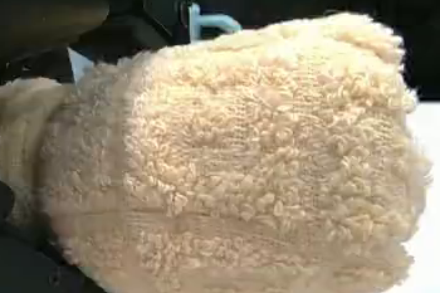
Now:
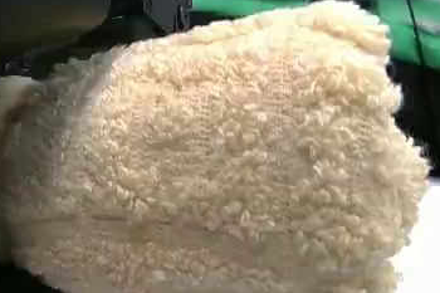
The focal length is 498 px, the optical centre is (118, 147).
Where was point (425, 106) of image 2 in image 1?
out of view
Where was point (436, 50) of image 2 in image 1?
out of view
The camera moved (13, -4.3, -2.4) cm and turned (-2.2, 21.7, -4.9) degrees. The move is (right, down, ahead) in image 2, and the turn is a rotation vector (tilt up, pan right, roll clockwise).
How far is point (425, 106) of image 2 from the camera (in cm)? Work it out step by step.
In image 1: out of view, so can't triangulate
Depth by eye ≈ 71.5 cm
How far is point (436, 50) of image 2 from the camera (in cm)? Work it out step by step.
In image 1: out of view, so can't triangulate
Depth by eye ≈ 69.2 cm
